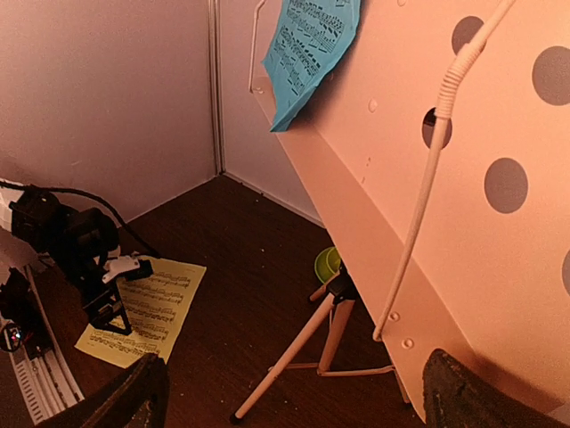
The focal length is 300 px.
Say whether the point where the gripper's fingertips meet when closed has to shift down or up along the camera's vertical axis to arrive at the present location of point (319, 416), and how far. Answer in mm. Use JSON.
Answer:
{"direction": "down", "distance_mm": 290}

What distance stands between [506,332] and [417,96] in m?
0.111

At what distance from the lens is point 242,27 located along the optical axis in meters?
0.732

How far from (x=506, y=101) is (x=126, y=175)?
906mm

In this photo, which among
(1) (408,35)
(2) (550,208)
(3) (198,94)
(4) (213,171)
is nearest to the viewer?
(2) (550,208)

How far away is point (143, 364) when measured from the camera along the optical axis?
0.081 m

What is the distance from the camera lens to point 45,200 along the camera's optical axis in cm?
35.5

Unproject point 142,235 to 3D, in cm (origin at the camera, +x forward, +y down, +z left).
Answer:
(75.9, 6.5, 40.3)

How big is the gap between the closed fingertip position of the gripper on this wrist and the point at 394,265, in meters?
0.068

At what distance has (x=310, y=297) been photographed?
0.630m

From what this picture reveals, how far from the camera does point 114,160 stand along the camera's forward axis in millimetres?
743

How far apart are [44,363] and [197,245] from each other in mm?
475

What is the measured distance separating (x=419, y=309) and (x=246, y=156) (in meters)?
0.902

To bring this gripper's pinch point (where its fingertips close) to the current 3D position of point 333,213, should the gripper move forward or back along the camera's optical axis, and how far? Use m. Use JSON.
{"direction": "forward", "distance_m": 0.065}

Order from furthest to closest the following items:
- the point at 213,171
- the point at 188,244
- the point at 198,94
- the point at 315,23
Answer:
the point at 213,171 → the point at 198,94 → the point at 188,244 → the point at 315,23

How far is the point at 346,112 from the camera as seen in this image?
0.194 meters

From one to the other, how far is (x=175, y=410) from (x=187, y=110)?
0.809m

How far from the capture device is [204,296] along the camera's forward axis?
0.621m

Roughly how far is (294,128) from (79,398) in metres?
0.588

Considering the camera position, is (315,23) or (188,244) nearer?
(315,23)

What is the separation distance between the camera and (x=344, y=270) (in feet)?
1.033

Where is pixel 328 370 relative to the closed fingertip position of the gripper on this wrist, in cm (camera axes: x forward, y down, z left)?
(36.3, 21.0, -6.3)

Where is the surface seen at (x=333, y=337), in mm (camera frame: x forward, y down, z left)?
(386, 171, -60)

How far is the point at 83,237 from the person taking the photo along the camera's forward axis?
374mm

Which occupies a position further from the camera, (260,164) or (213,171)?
(213,171)

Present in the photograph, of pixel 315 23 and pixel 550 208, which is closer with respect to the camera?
pixel 550 208

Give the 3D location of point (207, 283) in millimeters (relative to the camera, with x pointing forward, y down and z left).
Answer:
(650, 162, 183)
